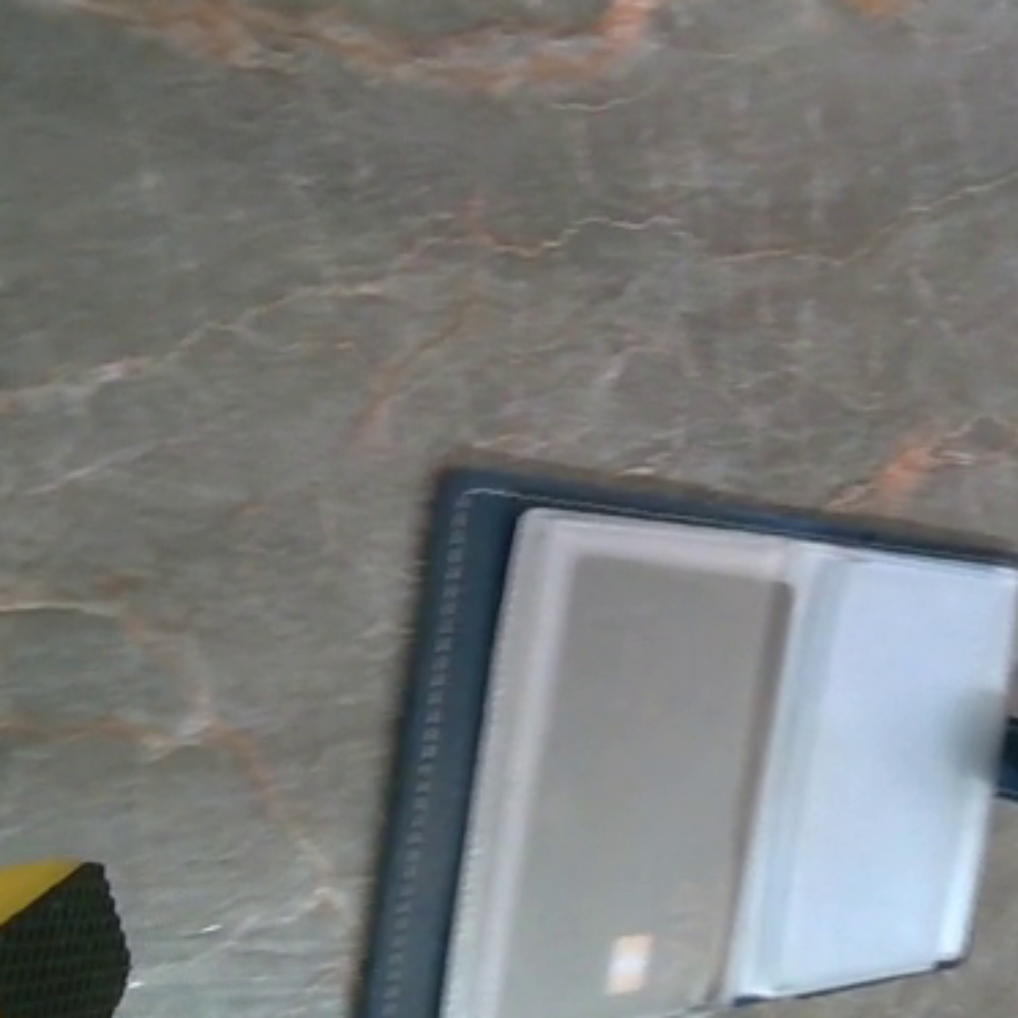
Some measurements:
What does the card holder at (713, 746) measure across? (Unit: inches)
4.0 inches
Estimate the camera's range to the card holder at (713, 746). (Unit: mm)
206 millimeters
